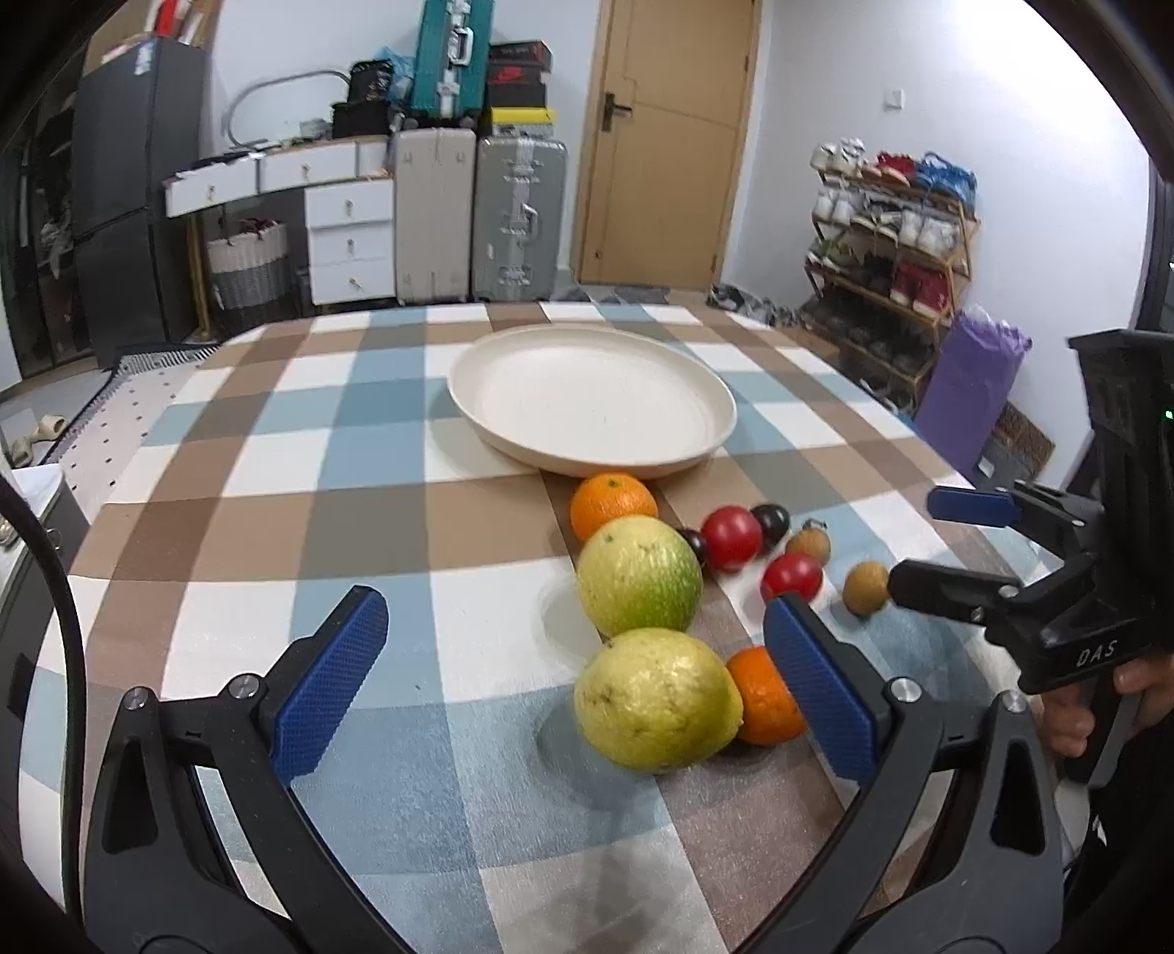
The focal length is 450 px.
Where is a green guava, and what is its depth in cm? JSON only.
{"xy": [639, 577], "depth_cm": 15.1}
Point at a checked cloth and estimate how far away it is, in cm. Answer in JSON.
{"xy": [367, 529], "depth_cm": 20.8}
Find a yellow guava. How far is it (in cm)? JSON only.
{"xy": [655, 701], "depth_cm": 11.1}
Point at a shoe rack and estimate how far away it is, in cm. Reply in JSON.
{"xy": [895, 251], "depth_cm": 120.6}
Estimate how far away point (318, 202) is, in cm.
126.5
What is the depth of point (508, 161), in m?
1.391
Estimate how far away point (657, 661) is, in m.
0.119
